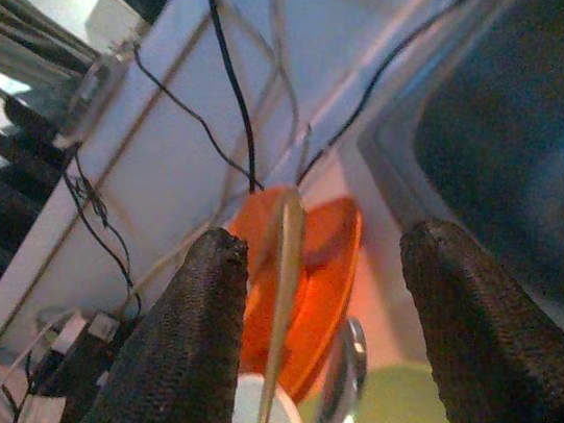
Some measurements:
**Question:** Can you tell how far the spot at (456, 101) is from the camera?
**Answer:** 0.370 m

**Question:** Find the depth of the spot at (558, 216).
**Answer:** 0.364 m

**Question:** What's the straight distance from the spot at (319, 207) over to the spot at (456, 101)?
**Answer:** 0.155 m

**Question:** In the actual world, the spot at (558, 216) is how far from the spot at (146, 275)?
**Answer:** 0.493 m

**Question:** The spot at (146, 275) — depth?
**Answer:** 0.584 m

**Question:** For this image, is the camera closer to the spot at (170, 359) or not, when compared with the spot at (305, 378)? Write 1 for yes and 0 for no.
**Answer:** 1

**Question:** how far away is the spot at (311, 51) from the camera in this shot
**Answer:** 0.454 m

**Question:** distance from the spot at (170, 359) to the spot at (311, 51)?
**Answer:** 0.439 m

